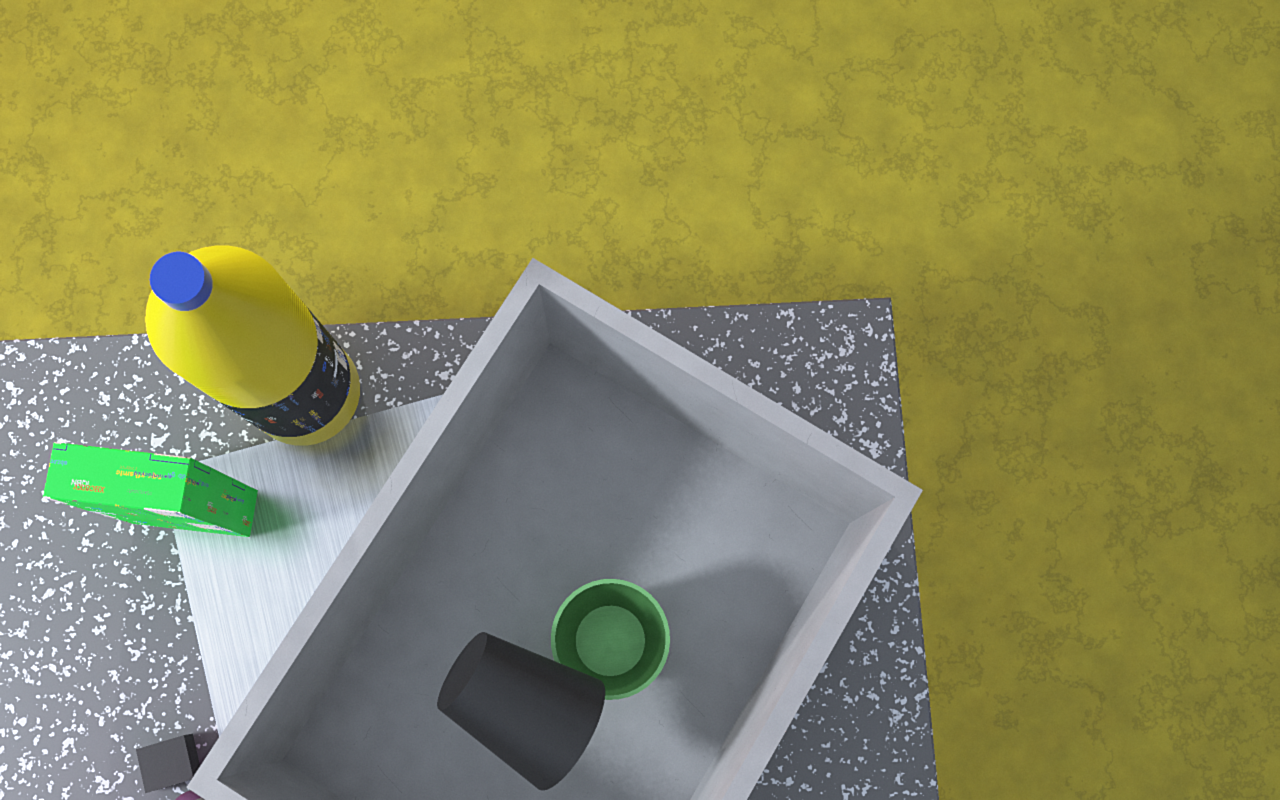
Guess how far the block located at (168, 762) is from the lens. Use inches. Answer: 38 inches.
Distance of the block located at (168, 762) relative to the bottle located at (250, 343)? Use inches. Answer: Looks like 14 inches.
Is the bottle located at (250, 343) or point (454, 522) the nearer one? Answer: The bottle located at (250, 343), it seems.
Seen from the camera, which is farther off, the cup located at (523, 707) or point (427, 592)? Answer: Point (427, 592) is further away.
